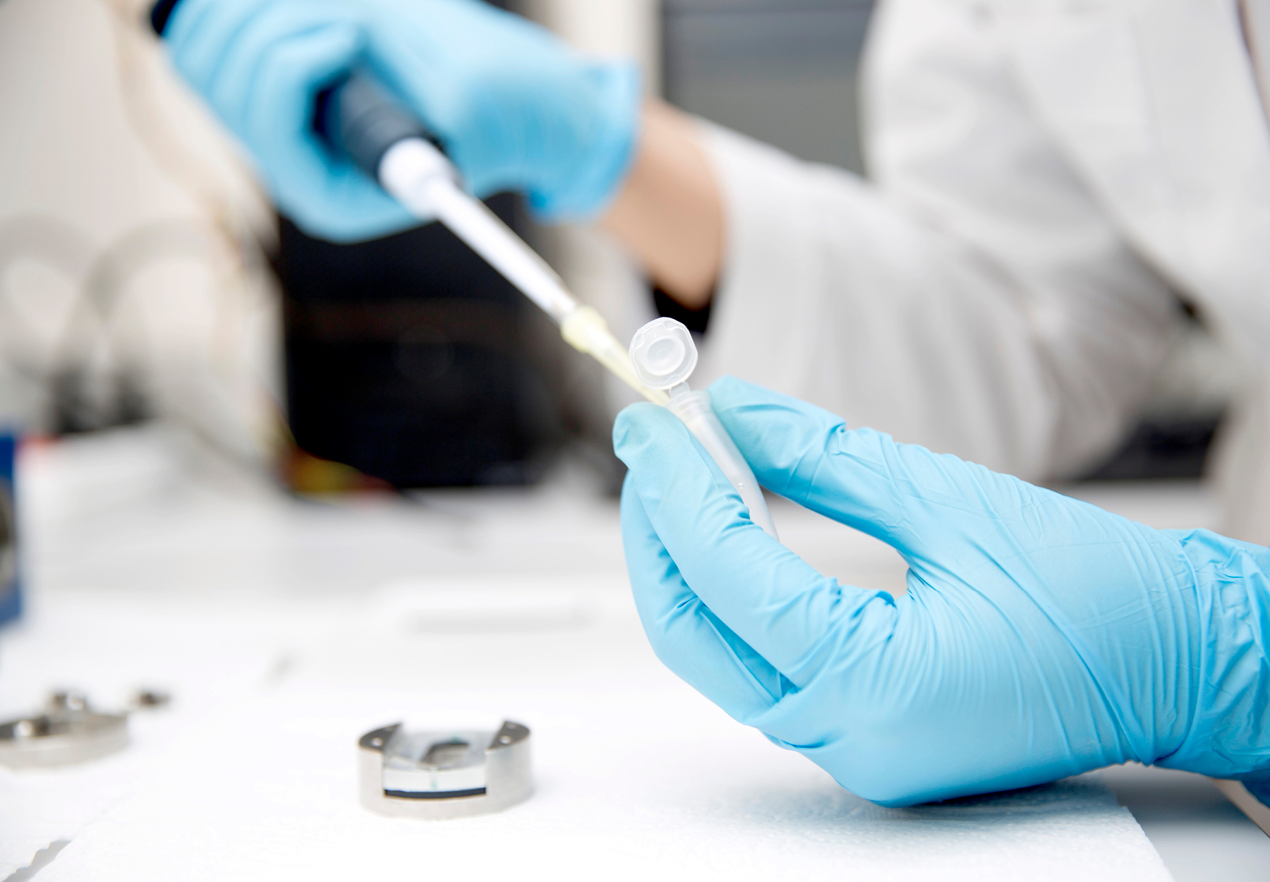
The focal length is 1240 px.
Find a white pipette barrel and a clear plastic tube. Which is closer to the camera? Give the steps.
White pipette barrel: pixel (499, 249), depth ≈ 31.8 cm
Clear plastic tube: pixel (696, 409), depth ≈ 26.5 cm
Compare the depths: 26.5 < 31.8
Closer to the camera: clear plastic tube
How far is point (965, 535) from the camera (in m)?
0.248
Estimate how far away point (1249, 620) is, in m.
0.246
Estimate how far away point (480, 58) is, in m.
0.450
